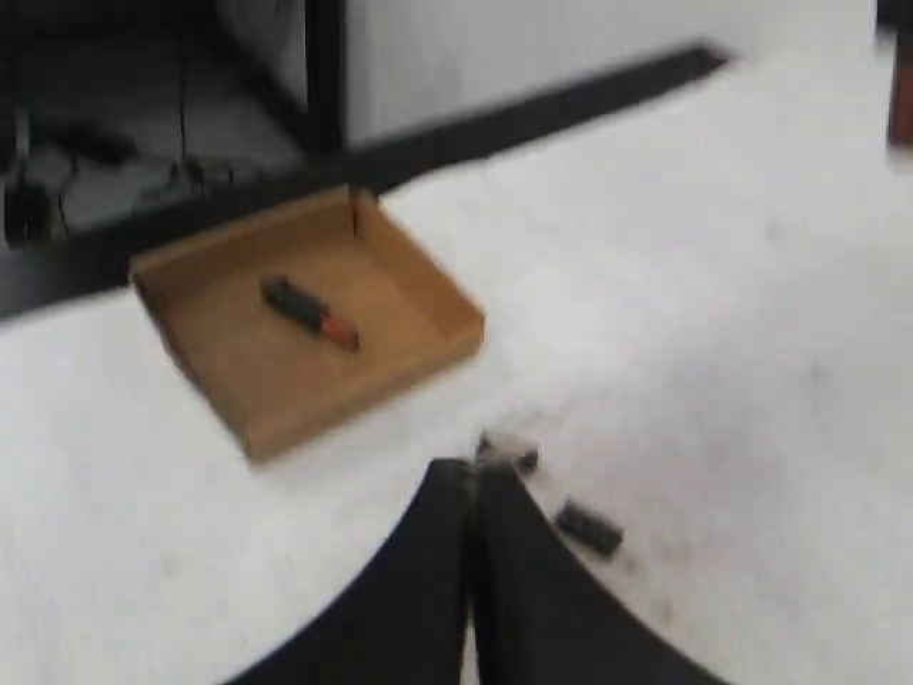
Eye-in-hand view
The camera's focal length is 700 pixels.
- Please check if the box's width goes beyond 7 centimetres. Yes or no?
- Yes.
